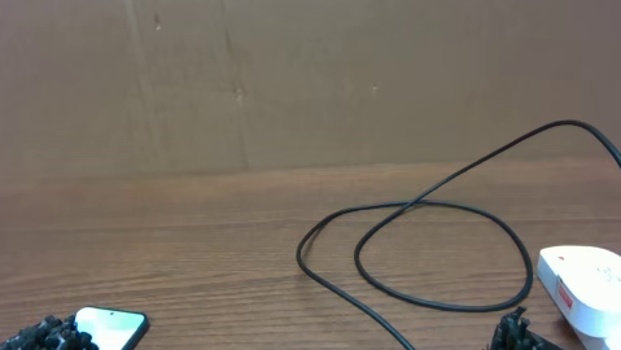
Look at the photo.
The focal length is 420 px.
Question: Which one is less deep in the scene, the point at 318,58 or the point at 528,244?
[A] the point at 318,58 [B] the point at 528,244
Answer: [B]

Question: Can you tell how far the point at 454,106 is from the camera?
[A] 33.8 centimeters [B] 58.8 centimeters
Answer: [B]

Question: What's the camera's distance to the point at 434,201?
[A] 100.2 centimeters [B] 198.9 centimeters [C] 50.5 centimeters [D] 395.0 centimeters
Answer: [C]

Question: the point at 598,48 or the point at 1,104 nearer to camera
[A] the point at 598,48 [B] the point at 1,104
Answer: [A]

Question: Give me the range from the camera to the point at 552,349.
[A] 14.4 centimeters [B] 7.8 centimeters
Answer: [B]

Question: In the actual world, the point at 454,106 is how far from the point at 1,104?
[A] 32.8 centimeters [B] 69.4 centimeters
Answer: [B]

